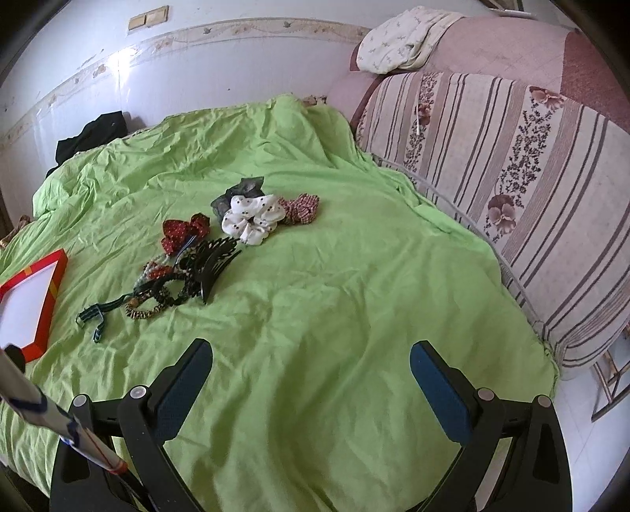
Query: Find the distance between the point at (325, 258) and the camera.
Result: 12.8 inches.
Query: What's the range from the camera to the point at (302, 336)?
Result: 8.7 inches.
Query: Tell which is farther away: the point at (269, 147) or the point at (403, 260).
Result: The point at (269, 147).
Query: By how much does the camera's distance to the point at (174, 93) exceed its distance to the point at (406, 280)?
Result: 13.0 inches.
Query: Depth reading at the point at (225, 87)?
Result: 26.2 inches.
